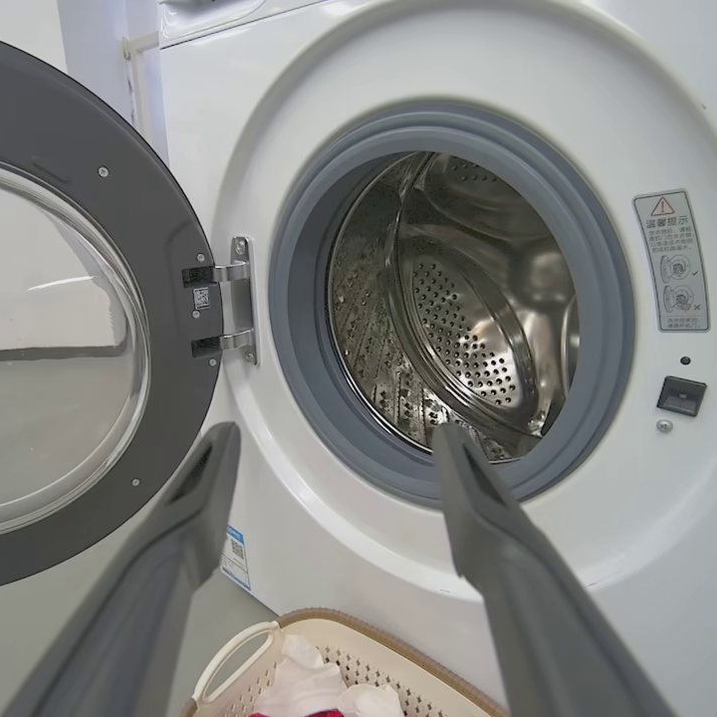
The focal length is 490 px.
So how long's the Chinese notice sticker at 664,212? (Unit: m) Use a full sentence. In real life, the Chinese notice sticker at 664,212 is about 0.086 m long.
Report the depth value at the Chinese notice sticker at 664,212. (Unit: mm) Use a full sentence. The Chinese notice sticker at 664,212 lies at roughly 287 mm from the camera.
